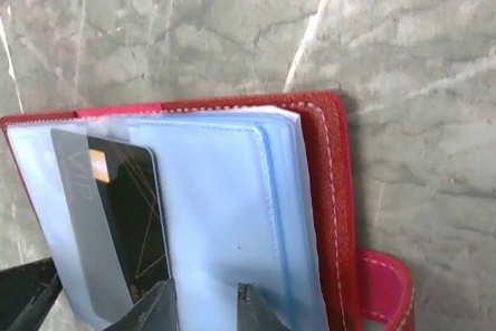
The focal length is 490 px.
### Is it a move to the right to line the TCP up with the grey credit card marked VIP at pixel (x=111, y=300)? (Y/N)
N.

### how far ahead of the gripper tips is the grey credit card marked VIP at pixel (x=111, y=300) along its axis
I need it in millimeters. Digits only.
26

